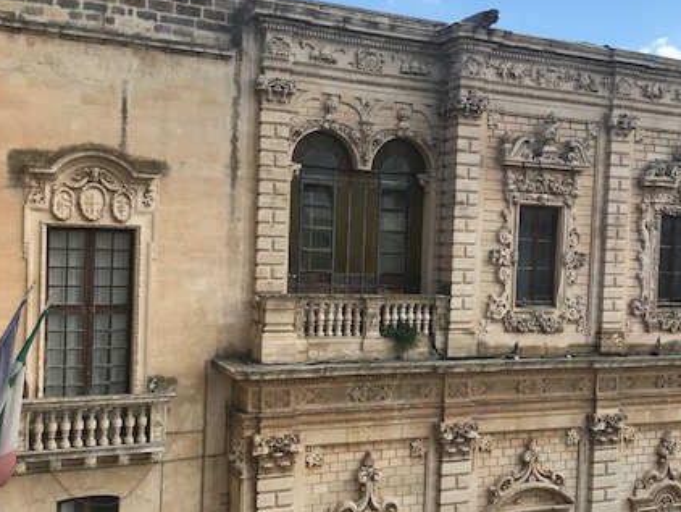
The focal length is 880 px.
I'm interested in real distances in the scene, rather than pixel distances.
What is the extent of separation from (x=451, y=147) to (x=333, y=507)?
22.0 feet

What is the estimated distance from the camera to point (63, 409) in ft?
44.4

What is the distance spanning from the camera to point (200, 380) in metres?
14.8

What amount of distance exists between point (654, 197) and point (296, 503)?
366 inches

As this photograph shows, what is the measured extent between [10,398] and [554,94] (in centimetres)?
1100

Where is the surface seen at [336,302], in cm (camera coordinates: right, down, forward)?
(-6, 80, 1517)

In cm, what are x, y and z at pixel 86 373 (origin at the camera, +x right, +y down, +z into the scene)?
(-397, 185, 1419)

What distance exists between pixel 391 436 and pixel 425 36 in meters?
7.16

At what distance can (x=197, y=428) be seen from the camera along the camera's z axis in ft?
48.7

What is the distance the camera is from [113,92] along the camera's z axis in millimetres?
14245

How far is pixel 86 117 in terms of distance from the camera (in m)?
14.1

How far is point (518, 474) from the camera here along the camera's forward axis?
53.7 feet

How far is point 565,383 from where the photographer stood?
54.5 feet

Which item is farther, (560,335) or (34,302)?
(560,335)

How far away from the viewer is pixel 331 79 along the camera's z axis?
15.4m

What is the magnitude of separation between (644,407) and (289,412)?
7.51 meters

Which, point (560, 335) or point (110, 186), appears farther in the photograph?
point (560, 335)

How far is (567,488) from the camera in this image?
55.2 feet

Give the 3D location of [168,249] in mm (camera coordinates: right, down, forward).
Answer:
(-2766, -99, 14585)

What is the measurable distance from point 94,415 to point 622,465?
1016 cm
